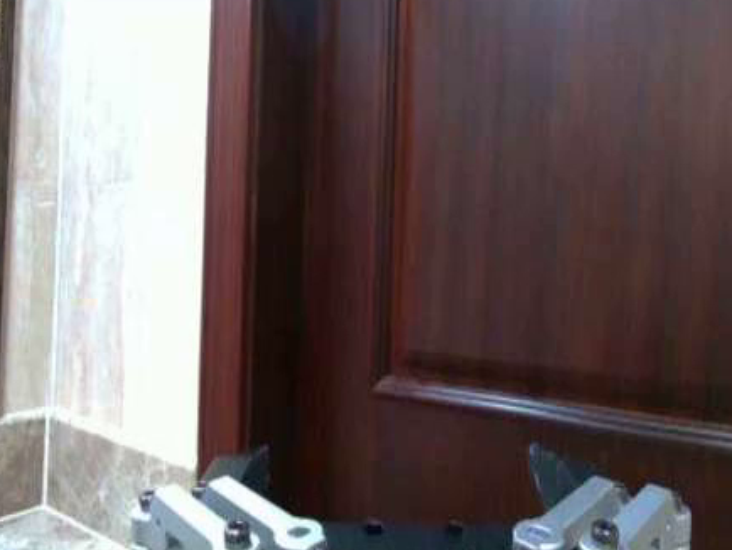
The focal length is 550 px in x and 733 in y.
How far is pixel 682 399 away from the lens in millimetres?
532

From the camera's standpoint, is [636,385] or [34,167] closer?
[636,385]

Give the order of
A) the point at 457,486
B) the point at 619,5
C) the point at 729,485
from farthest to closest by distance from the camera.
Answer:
the point at 457,486
the point at 619,5
the point at 729,485

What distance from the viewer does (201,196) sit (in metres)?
0.773

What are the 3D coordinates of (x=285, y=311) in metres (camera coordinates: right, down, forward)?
(-0.110, 0.037, 0.758)

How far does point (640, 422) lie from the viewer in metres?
0.553

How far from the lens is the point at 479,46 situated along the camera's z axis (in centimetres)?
65.7

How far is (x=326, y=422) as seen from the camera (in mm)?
760

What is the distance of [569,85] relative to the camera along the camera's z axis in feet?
1.969

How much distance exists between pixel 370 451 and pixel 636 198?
393mm

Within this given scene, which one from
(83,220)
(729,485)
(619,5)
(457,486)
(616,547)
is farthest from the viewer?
(83,220)

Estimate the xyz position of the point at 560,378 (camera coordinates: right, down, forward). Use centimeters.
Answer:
(21.3, 8.4, 59.7)

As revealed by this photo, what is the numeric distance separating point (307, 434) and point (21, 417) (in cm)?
49.8

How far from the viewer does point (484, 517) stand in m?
0.635

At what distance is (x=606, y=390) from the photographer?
571 mm

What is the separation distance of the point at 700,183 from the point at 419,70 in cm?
33.5

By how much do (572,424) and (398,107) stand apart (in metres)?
0.360

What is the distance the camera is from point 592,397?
578mm

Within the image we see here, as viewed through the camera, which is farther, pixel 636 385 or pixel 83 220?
pixel 83 220

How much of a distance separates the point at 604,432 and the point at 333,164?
1.405 ft

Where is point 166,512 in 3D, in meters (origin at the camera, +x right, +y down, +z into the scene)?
(-0.054, 0.048, 0.150)

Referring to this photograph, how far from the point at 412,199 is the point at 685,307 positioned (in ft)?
1.050

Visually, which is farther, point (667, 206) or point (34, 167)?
point (34, 167)
